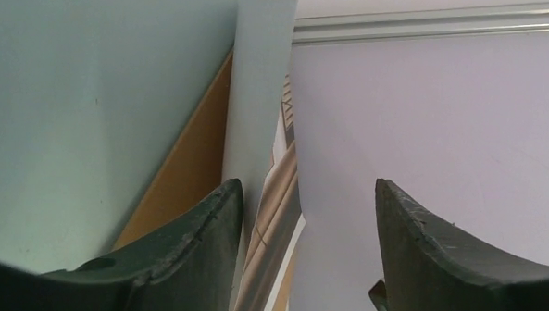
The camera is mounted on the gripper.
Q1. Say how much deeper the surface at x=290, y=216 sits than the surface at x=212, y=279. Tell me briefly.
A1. Around 40.8 centimetres, I think.

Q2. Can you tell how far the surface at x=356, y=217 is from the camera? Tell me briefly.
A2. Estimated at 54.7 centimetres.

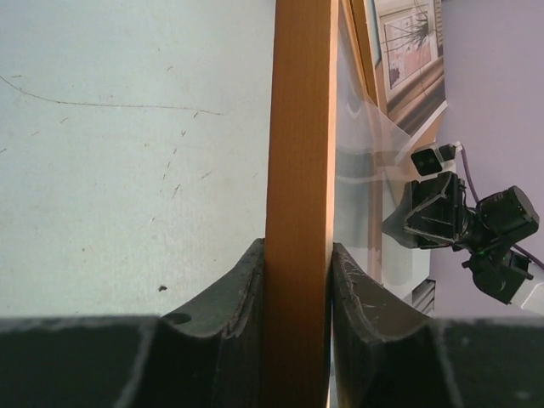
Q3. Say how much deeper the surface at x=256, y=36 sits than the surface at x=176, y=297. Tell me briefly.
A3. Around 5.0 centimetres, I think.

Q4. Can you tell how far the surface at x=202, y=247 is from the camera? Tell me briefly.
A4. Estimated at 30.2 centimetres.

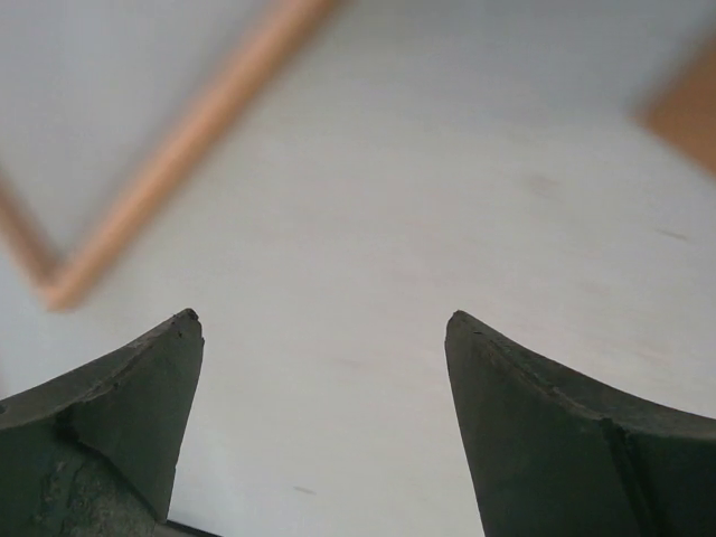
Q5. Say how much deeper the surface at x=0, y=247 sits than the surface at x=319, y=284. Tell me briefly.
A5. Around 10.5 centimetres, I think.

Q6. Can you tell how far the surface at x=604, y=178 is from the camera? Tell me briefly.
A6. Estimated at 20.7 centimetres.

